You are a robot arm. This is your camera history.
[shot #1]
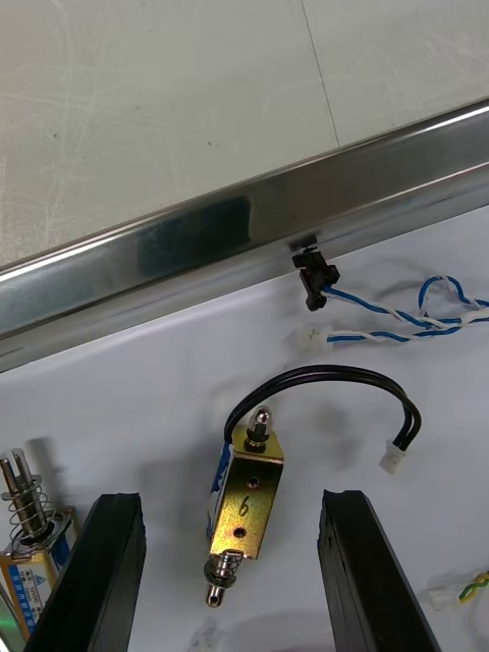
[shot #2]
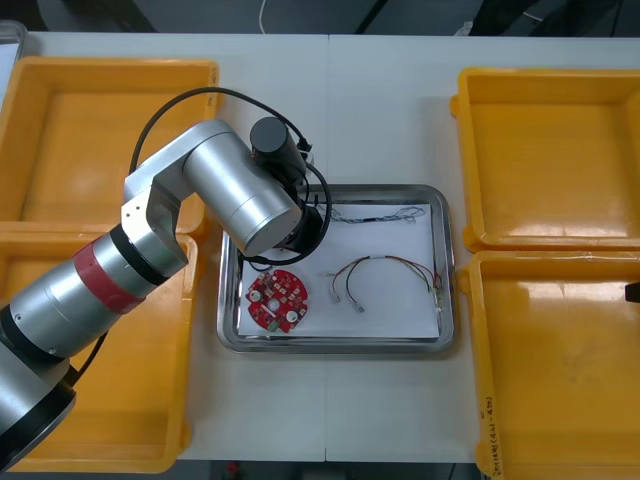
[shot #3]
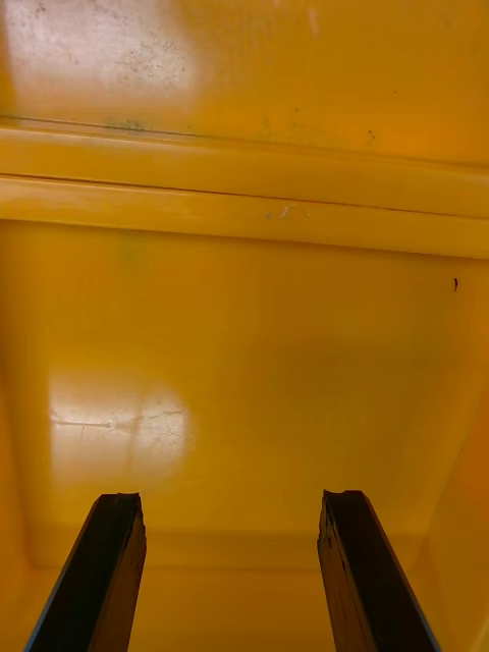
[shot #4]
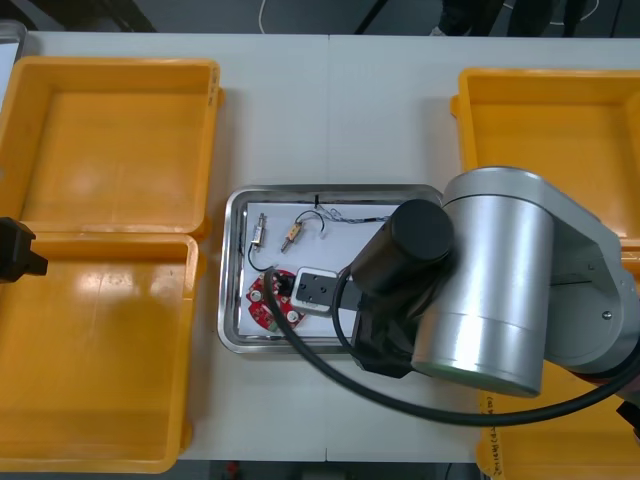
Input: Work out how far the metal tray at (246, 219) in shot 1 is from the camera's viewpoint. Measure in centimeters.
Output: 7.6 centimeters.
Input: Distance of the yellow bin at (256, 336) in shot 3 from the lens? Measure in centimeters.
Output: 23.5 centimeters.
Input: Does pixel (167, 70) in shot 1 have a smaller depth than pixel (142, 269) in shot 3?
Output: Yes.
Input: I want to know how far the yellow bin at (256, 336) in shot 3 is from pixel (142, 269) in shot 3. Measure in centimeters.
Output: 7.5 centimeters.
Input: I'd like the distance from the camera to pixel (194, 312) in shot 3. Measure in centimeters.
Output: 22.7 centimeters.
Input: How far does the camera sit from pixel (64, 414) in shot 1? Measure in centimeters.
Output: 10.8 centimeters.
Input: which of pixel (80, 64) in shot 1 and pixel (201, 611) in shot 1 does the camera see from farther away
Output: Pixel (201, 611) in shot 1.
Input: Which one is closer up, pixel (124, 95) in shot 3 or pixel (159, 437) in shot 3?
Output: Pixel (124, 95) in shot 3.
